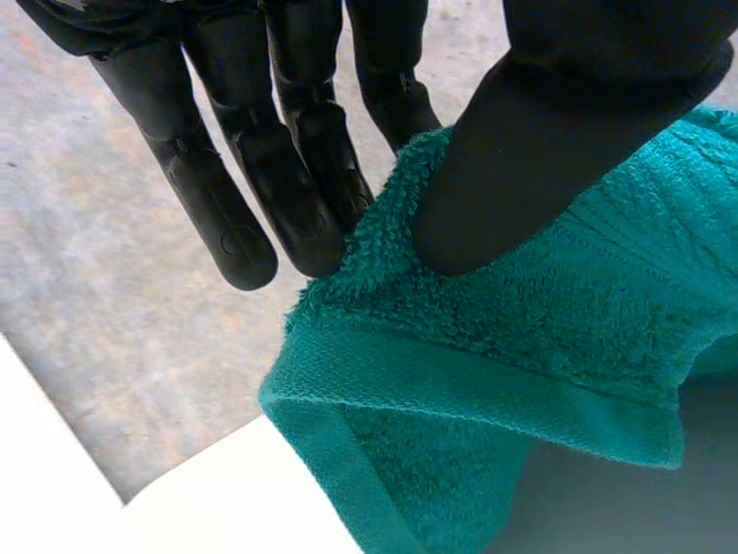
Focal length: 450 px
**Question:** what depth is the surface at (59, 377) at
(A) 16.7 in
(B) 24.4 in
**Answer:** (B) 24.4 in

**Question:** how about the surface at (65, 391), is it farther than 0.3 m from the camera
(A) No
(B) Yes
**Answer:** (B) Yes

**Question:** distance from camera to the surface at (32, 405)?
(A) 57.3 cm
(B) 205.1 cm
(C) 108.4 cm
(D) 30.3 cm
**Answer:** (A) 57.3 cm

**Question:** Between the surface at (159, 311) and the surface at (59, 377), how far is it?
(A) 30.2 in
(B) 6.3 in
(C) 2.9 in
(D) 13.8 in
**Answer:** (B) 6.3 in

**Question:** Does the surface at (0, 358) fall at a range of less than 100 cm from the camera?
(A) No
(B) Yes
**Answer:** (B) Yes

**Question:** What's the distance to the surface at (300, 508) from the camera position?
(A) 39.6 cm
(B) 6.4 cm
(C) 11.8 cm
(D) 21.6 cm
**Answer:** (A) 39.6 cm

